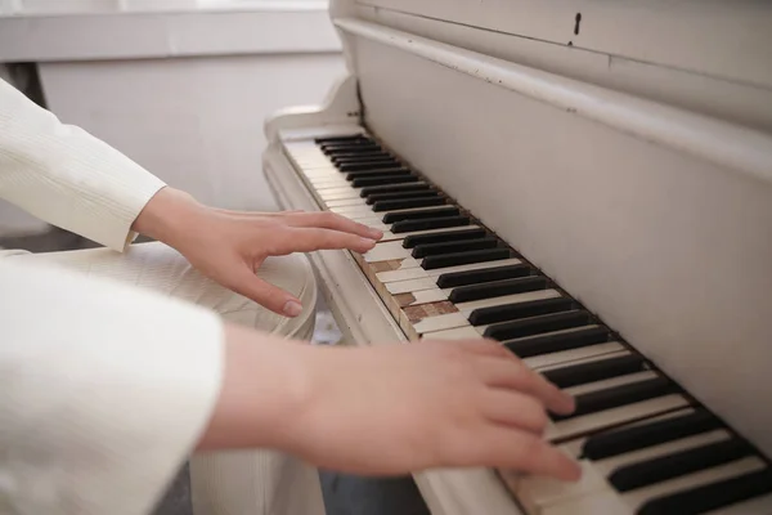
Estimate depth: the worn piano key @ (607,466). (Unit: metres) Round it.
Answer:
Maybe 0.56 metres.
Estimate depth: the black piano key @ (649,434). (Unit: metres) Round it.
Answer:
Maybe 0.58 metres.
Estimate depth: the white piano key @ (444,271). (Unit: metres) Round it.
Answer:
Maybe 0.79 metres.
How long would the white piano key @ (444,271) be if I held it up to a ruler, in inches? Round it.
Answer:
5 inches or so.
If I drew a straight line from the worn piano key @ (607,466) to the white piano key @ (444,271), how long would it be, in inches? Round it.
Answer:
Roughly 11 inches in a straight line.
